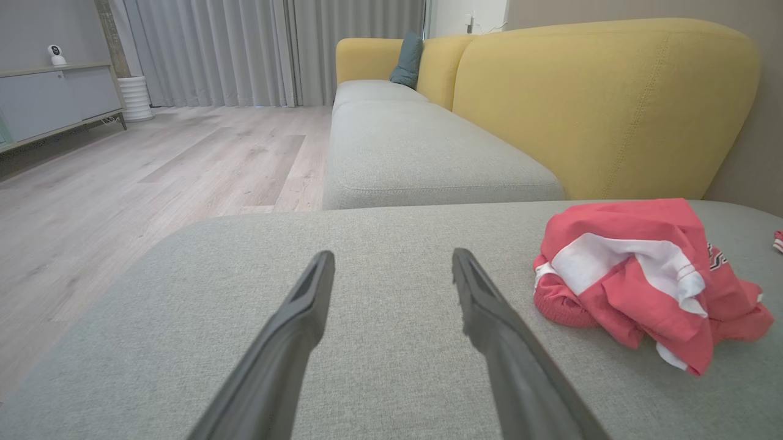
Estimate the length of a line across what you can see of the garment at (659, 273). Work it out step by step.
Actual size ≈ 12.1 cm
Edge pixels: (631, 347), (687, 202)
Apparent size = √((687 - 631)² + (347 - 202)²) = 155 px
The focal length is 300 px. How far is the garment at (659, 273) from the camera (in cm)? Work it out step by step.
Depth = focal length × actual size / apparent size = 300 × 12.1 / 155 = 23.4 cm
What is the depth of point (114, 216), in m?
1.159
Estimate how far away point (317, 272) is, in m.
0.092
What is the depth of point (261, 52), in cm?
314.8
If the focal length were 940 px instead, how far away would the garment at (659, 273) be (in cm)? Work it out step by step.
Depth = focal length × actual size / apparent size = 940 × 12.1 / 155 = 73.4 cm
